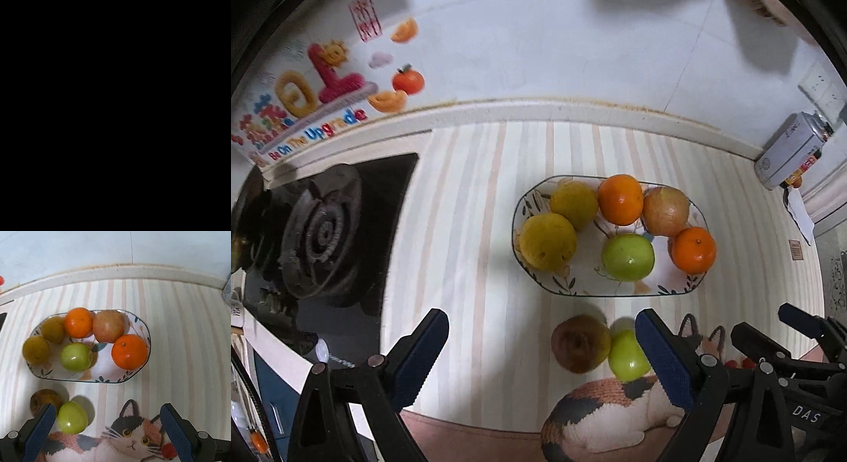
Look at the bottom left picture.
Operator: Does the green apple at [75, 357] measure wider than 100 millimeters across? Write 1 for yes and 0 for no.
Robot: 0
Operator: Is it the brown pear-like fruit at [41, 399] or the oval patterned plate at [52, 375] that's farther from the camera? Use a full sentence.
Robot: In this photo, of the brown pear-like fruit at [41, 399] and the oval patterned plate at [52, 375], the more distant one is the oval patterned plate.
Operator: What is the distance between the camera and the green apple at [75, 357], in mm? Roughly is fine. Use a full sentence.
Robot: The distance between the lens and the green apple at [75, 357] is 248 millimeters.
